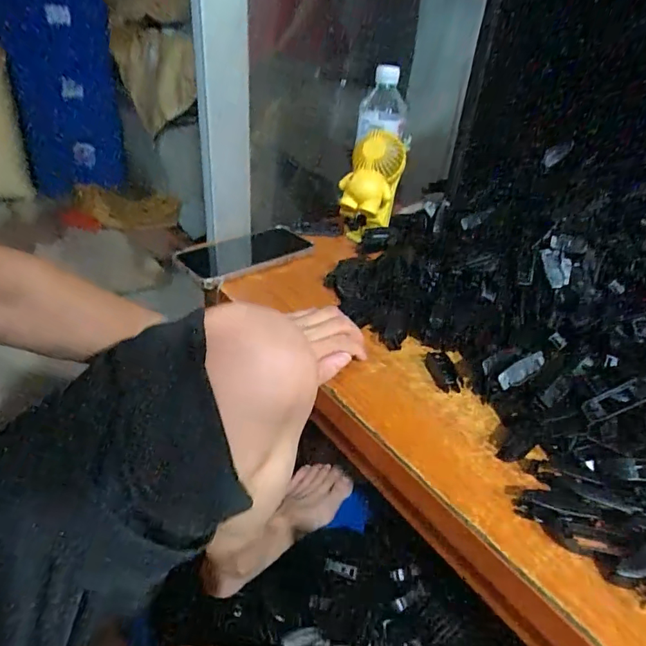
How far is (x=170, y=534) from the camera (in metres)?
0.321

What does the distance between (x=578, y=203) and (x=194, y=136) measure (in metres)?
1.735

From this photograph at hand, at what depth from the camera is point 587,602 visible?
27.3 cm

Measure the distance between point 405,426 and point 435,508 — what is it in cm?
6.7

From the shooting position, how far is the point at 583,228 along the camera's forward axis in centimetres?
57.5

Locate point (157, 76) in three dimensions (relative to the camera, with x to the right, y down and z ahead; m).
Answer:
(-0.689, -1.027, 1.979)

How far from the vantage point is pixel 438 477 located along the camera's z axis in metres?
0.334

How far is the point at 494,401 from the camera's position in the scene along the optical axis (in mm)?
394

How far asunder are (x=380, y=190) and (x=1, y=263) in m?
0.426

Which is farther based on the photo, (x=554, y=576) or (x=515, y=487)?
(x=515, y=487)

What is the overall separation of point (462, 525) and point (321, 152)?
1.949ft

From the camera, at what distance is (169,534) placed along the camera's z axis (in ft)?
1.051

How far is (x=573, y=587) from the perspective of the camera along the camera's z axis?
279 millimetres

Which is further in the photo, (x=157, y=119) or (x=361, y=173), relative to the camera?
(x=157, y=119)

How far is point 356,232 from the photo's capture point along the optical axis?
0.676m

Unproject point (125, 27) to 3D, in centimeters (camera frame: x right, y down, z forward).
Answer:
(-90.5, -135.7, 217.6)

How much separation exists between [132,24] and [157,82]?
404 millimetres

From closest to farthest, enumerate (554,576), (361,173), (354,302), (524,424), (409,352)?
(554,576)
(524,424)
(409,352)
(354,302)
(361,173)

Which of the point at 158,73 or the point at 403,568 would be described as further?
the point at 158,73

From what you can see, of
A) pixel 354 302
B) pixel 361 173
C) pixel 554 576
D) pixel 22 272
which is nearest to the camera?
pixel 554 576

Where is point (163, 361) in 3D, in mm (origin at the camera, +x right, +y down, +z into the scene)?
(-100, 24, 298)

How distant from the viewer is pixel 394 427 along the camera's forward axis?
0.370 m

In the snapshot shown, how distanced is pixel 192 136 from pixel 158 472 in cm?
187.3
